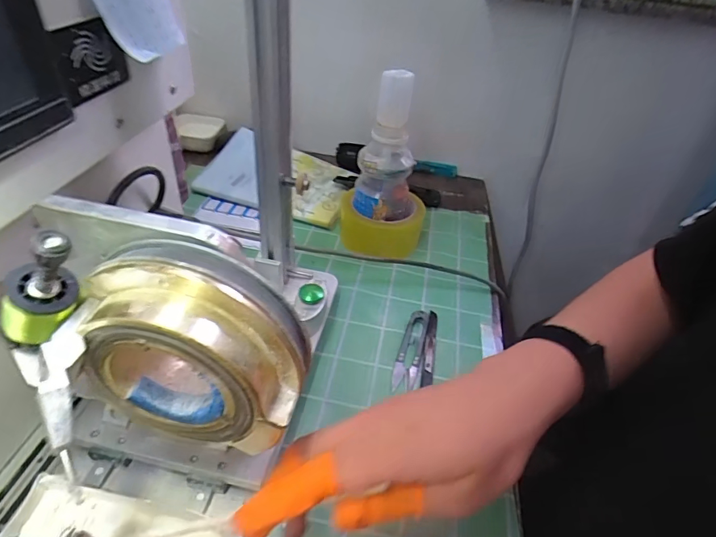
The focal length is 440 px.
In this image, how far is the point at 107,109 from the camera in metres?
0.284

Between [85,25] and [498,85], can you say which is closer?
[85,25]

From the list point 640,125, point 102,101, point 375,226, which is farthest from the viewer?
point 640,125

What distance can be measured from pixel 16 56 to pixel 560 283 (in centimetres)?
77.1

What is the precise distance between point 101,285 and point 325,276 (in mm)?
276

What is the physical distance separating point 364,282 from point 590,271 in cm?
46.9

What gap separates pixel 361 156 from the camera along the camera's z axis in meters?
0.490

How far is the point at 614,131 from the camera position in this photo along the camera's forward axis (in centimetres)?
64.6

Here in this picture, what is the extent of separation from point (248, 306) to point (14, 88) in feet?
0.518

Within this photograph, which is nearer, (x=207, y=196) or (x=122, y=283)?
(x=122, y=283)

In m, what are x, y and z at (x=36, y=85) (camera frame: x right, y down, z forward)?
(-0.163, -0.093, 0.225)

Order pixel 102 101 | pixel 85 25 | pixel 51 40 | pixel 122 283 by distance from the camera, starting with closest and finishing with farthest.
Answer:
pixel 122 283
pixel 51 40
pixel 85 25
pixel 102 101

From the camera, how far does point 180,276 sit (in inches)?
7.69

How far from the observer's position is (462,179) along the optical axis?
69.5cm

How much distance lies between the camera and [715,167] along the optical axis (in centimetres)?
65.4

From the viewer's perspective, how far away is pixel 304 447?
243 mm

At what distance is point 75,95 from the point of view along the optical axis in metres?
0.253

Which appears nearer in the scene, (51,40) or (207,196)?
(51,40)

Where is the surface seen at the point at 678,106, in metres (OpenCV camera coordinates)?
(0.450, -0.228, 0.623)

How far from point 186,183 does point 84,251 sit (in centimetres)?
39.7

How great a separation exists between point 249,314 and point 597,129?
634mm

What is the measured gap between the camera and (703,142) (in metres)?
0.650

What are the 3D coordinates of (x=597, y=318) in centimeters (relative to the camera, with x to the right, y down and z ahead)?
(18.4, 3.9, 34.1)
